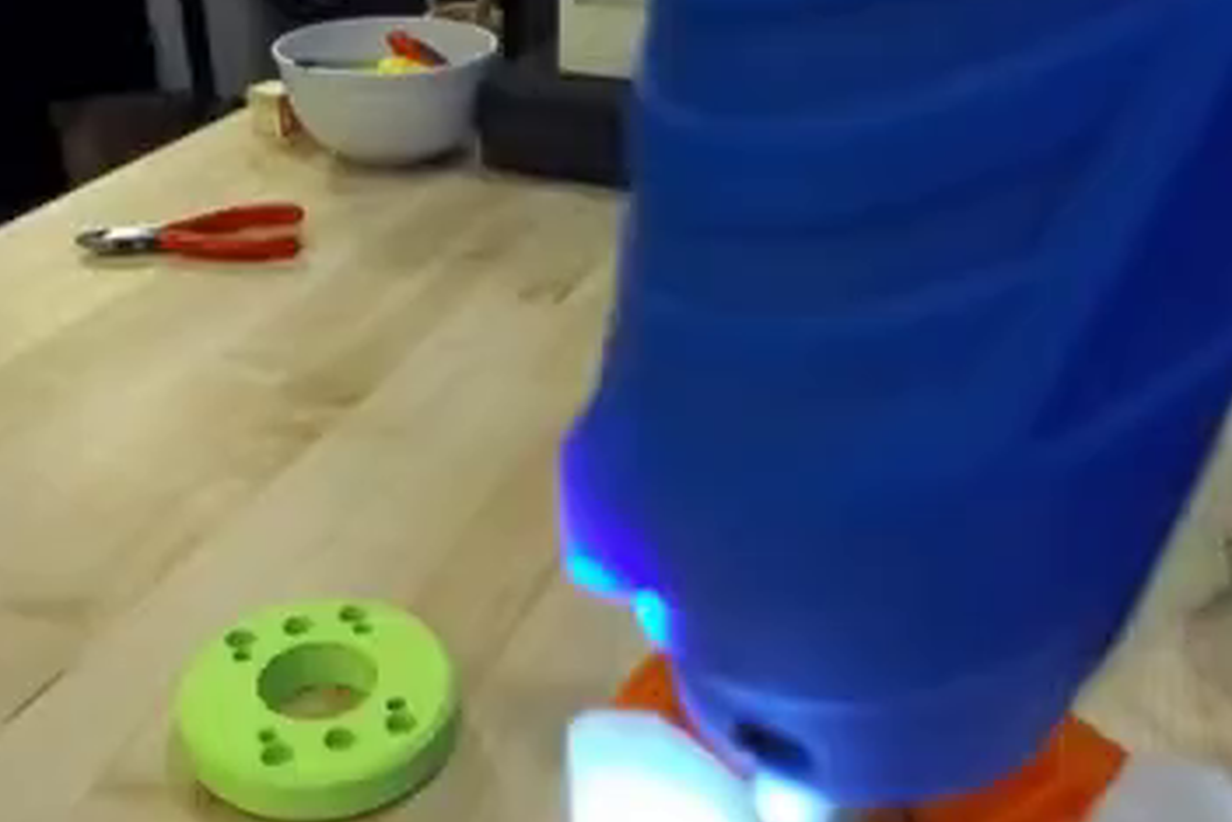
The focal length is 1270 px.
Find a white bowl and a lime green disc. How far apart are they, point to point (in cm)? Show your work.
White bowl: at (390, 120), depth ≈ 83.4 cm
Lime green disc: at (320, 687), depth ≈ 42.5 cm
Offset in the image plane ≈ 32.9 cm
Depth offset = 83.4 - 42.5 = 40.9 cm
Straight-line distance = √(offset in the image plane² + depth offset²) = √(32.9² + 40.9²) = 52.5 cm
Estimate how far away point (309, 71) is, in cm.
82.1
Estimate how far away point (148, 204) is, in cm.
82.1
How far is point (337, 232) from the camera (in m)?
0.781
